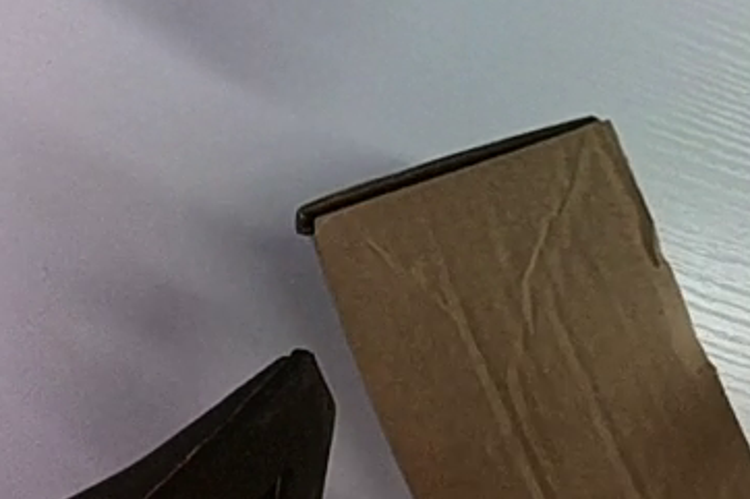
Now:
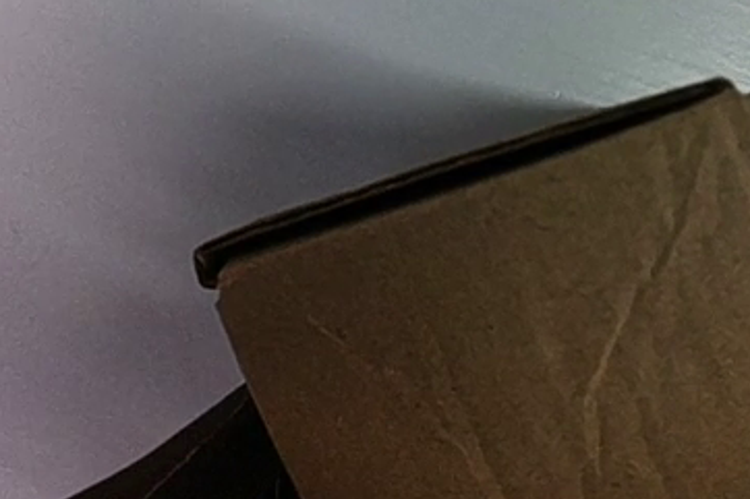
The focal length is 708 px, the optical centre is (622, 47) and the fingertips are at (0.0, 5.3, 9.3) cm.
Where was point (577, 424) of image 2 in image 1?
[519, 299]
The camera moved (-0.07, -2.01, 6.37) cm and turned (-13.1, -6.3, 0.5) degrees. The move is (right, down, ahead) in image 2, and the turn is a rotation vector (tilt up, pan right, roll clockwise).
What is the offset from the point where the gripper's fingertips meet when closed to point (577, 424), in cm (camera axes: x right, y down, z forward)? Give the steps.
Same point in image 1: (519, 299)
Lens distortion: large, but it has little effect on this depth
Without the rotation = (519, 299) rotated by (13.1, 6.3, -0.5) degrees = (603, 126)
Parallax in y = 126 - 424 = -298 px
Pixels from centre = 126 - 47 = 79 px
Depth = (focal length * move down - pixels from centre * move ahead) / parallax = (708 * (-2.01) - 79 * 6.37) / (-298) = (-1423.08 - 503.23) / (-298) = -1926.31 / (-298) = 6.5 cm
Right of the camera ≈ -0.4 cm
Down from the camera ≈ 3.8 cm
From the fingertips = (right, down, depth) - fingertips = (-0.4, 3.8, 6.5) - (0.0, 5.3, 9.3) = (-0.4, -1.5, -2.8) cm
Would closing now pinch that exact spot? no
